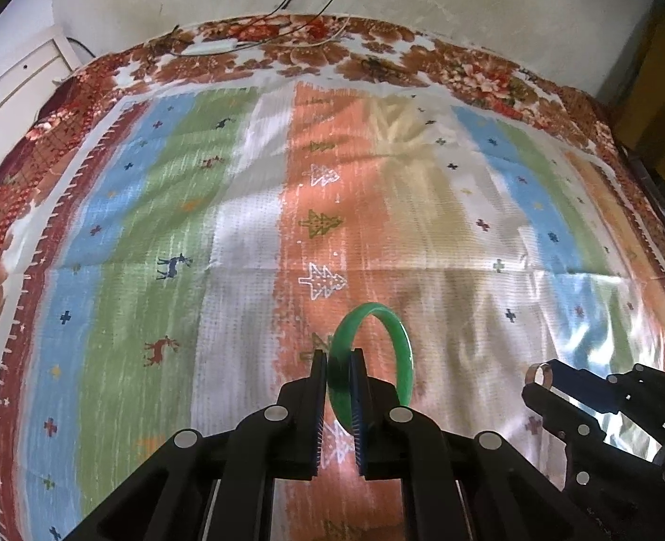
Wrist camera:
Say whether the spot at pixel (106,390) is located less than 0.09m from the camera that shot this.
[A] Yes [B] No
=> B
The spot at pixel (240,390) or the spot at pixel (471,228), farther from camera?
[A] the spot at pixel (240,390) [B] the spot at pixel (471,228)
=> B
At what distance from the camera does the spot at pixel (190,228) appear?
[A] 0.04m [B] 0.15m [C] 0.08m [D] 0.27m
=> D
I'm trying to figure out how much farther back the spot at pixel (469,145) is than the spot at pixel (305,523). Any idea?
[A] 0.44m [B] 0.27m [C] 0.10m [D] 0.16m
=> B
distance from camera to the spot at pixel (361,127)?
[A] 0.39m [B] 0.86m
=> A
